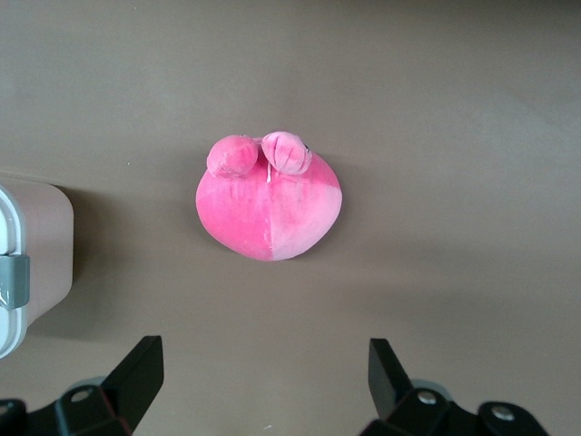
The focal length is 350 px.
Input: Is the gripper to the left of the toy at pixel (269, 197) in the image?
Output: no
Input: How far are the tips of the gripper jaws from the lid at pixel (14, 262)?
Output: about 15.2 inches
Input: Measure how far the toy at pixel (269, 197) sits above or below the gripper's centerline in the wrist view.
Output: 2.2 inches up
Input: Distance the end effector must still advance to draw level with the toy at pixel (269, 197)?
Output: about 9.5 inches
